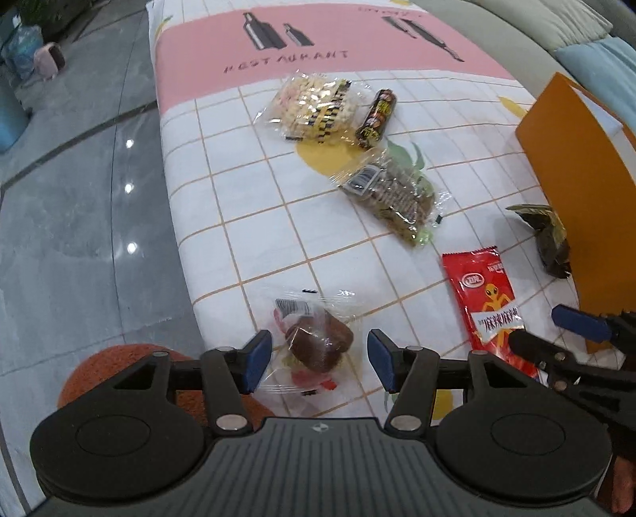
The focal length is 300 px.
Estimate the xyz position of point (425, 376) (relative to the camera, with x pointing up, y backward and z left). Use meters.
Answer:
(-0.033, -0.082, -0.032)

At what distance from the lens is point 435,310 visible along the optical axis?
19.9cm

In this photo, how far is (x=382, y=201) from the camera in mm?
207

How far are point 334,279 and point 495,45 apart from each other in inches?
27.18

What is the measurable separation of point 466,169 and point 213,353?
0.894ft

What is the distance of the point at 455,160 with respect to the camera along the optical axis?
259mm

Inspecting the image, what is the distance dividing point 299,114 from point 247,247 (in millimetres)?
124

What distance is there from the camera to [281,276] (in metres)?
0.198

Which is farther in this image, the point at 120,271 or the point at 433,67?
the point at 120,271

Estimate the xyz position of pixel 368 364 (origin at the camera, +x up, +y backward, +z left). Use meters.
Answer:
(-0.061, -0.181, -0.030)

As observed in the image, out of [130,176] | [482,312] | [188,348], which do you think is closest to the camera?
[482,312]

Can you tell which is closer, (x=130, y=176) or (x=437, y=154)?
(x=437, y=154)

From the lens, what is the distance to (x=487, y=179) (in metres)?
0.256

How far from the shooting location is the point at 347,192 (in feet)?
0.701

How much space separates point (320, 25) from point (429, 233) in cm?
38.9

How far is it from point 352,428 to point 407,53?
1.531 feet

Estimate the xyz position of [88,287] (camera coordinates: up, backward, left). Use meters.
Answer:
(-0.049, -0.571, 0.576)

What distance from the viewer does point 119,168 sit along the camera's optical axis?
696 mm

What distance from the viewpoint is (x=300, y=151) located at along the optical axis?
0.780 ft

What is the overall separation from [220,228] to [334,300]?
0.097m

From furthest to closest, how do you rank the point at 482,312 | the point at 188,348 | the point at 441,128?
the point at 188,348 → the point at 441,128 → the point at 482,312

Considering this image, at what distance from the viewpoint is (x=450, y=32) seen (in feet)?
1.388

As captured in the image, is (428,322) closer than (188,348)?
Yes
